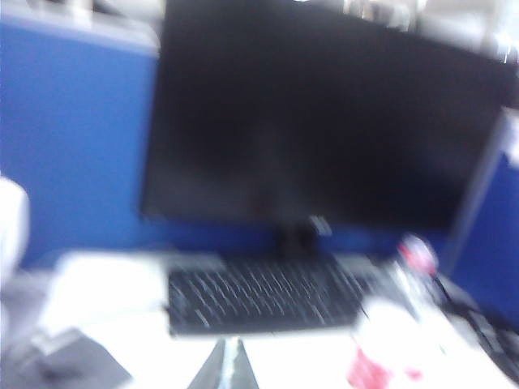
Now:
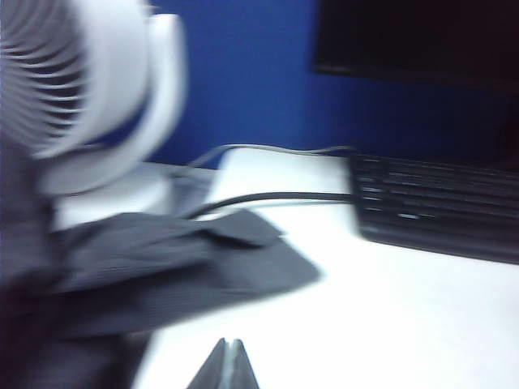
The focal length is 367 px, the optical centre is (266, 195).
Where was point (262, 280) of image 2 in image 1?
out of view
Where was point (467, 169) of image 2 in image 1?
[246, 270]
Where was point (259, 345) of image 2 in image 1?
out of view
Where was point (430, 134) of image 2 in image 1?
[227, 236]
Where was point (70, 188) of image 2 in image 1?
out of view
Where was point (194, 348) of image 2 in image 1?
out of view
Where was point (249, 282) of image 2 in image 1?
out of view
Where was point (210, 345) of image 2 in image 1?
out of view
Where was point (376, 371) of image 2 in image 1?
out of view
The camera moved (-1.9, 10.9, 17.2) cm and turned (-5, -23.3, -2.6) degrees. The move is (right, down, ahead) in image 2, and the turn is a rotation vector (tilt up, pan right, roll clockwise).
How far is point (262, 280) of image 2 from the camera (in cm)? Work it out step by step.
In image 1: out of view, so can't triangulate
Depth ≈ 26.7 cm
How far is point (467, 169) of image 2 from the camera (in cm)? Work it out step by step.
In image 1: (246, 270)
Lens distortion: small
With the camera's turn undone = (246, 270) rotated by (5, 23.3, 2.6) degrees = (397, 243)
Shift in y = 243 − 169 = 74 px
Pixels from centre = 243 − 195 = 48 px
Depth = (focal length × move down − pixels from centre × move ahead) / shift = (367 × 10.9 − 48 × 17.2) / 74 = (4000.3 − 825.6) / 74 = 3174.7 / 74 = 42.9 cm
